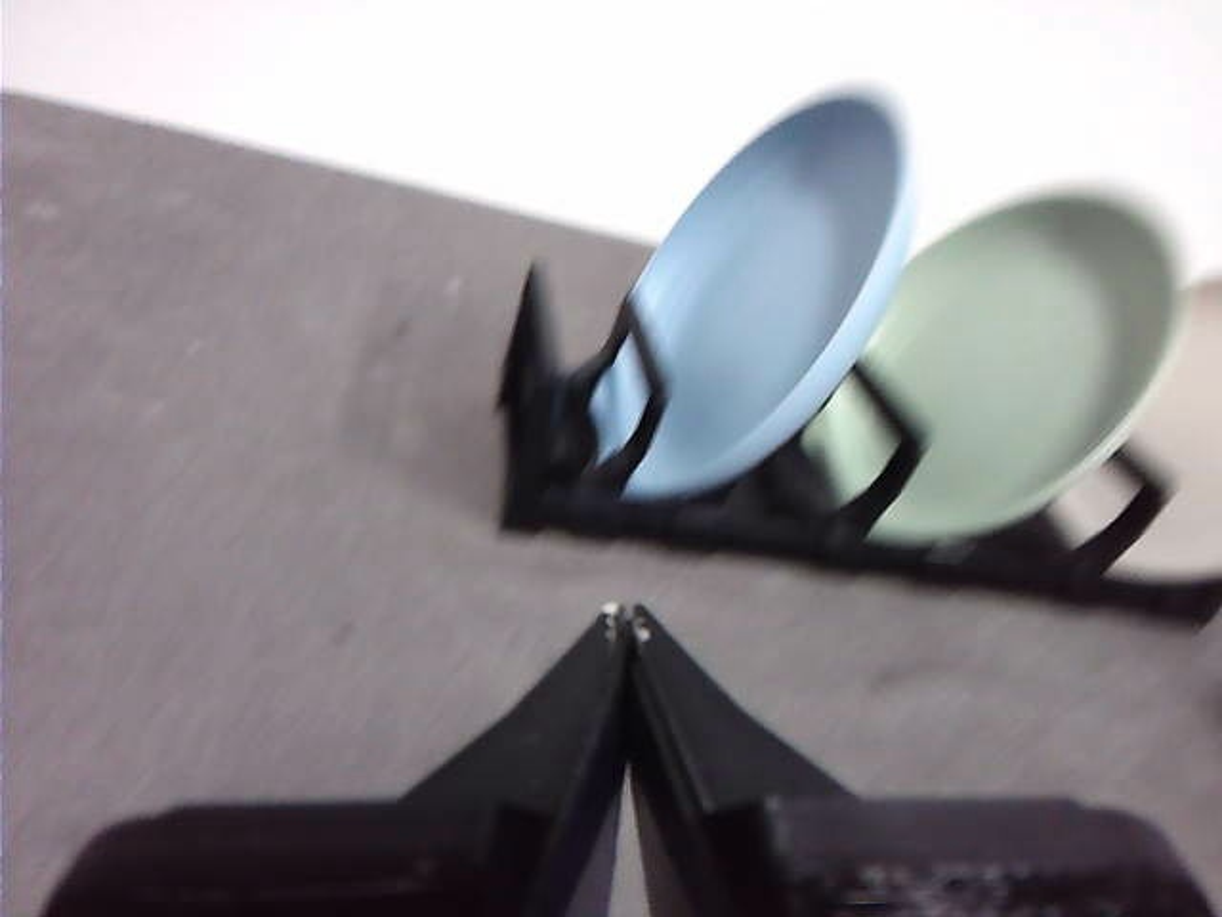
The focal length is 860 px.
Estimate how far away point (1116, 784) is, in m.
0.34
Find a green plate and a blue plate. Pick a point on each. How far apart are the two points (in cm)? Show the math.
Green plate: at (1024, 335), depth ~ 46.0 cm
Blue plate: at (760, 297), depth ~ 42.9 cm
Gap across the image ~ 14.4 cm
Depth gap = 46.0 - 42.9 = 3.1 cm
Distance = sqrt(gap across the image**2 + depth gap**2) = sqrt(14.4**2 + 3.1**2) = 14.7 cm
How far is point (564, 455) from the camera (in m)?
0.39
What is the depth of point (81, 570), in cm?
29.2
